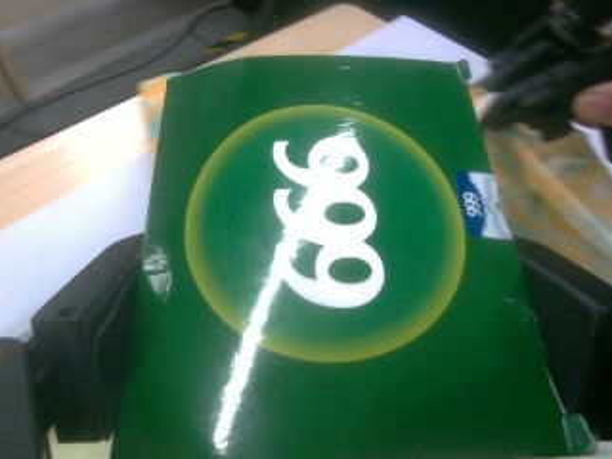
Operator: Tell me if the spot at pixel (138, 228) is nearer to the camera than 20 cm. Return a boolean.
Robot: False
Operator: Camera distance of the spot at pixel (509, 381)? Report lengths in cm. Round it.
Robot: 6 cm.
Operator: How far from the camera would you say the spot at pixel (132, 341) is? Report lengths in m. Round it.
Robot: 0.07 m.
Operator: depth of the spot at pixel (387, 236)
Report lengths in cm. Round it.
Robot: 7 cm.
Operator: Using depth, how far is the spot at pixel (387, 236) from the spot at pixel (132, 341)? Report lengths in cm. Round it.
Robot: 5 cm.
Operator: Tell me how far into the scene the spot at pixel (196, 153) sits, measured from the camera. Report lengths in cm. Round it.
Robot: 8 cm.
